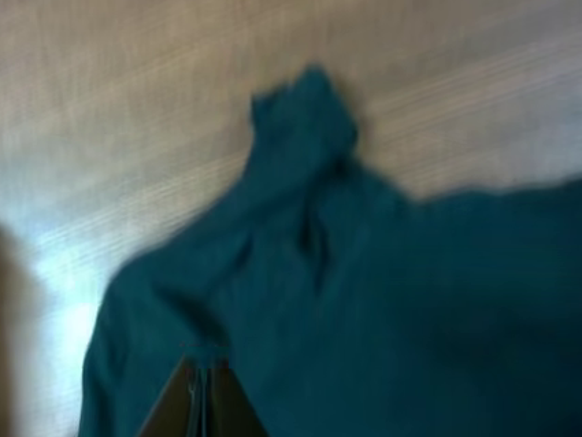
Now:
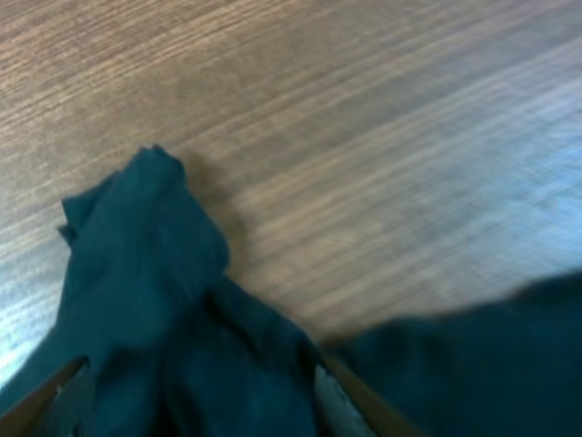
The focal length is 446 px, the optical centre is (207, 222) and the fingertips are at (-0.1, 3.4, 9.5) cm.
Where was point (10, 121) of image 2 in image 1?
[212, 44]
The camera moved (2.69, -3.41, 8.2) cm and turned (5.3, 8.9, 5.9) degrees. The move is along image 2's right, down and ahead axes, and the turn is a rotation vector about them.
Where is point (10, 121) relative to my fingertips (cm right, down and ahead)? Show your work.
In image 1: (212, 44)
Lens distortion: small
Without the rotation = (212, 44) rotated by (-5.3, -8.9, -5.9) degrees = (127, 92)
Parallax in x = 127 - 10 = 117 px
Pixels from centre = 127 - 207 = -80 px
Depth = (focal length * move right - pixels from centre * move ahead) / parallax = (446 * 2.69 - (-80) * 8.2) / 117 = (1199.74 - (-656)) / 117 = 1855.74 / 117 = 15.9 cm
Right of the camera = (x - centre x) * depth / focal length = (10 - 207) * 15.9 / 446 = -7.0 cm
Down from the camera = (y - centre y) * depth / focal length = (121 - 222) * 15.9 / 446 = -3.6 cm
Offset = (right, down, depth) - fingertips = (-7.0, -3.6, 15.9) - (-0.1, 3.4, 9.5) = (-6.9, -7.0, 6.4) cm
Would closing now pinch that exact spot? no
